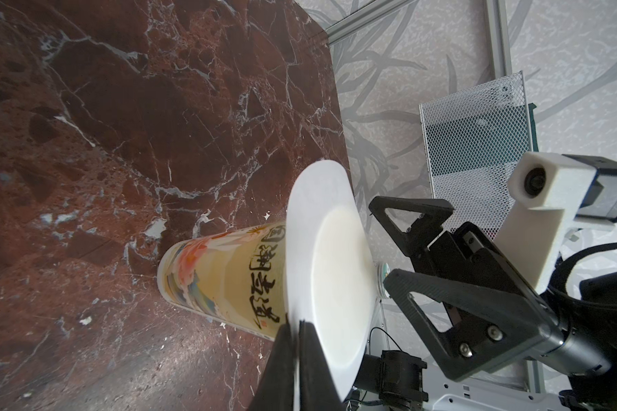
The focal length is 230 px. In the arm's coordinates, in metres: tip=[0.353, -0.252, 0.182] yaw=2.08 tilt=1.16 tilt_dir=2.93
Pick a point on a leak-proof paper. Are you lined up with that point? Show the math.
Leak-proof paper: pixel (326, 248)
Where the gripper would land if lowered straight down: (121, 307)
Error right in the image ≈ 0.022 m
Error up in the image ≈ 0.036 m
Image right, in the arm's axes = (cos(yaw), sin(yaw)) = (cos(2.08), sin(2.08)) = (-0.487, 0.873)
Image up, in the arm's axes = (-sin(yaw), cos(yaw)) = (-0.873, -0.487)
Move = error right × image right + error up × image up = 0.022 × (-0.487, 0.873) + 0.036 × (-0.873, -0.487) = (-0.042, 0.002) m
Goal = tip + move = (0.353, -0.252) + (-0.042, 0.002) = (0.311, -0.250) m
Length of the move = √((-0.042)² + 0.002²) = 0.042 m
Lined up (within 0.02 m)? 0.042 ≥ 0.02, so no
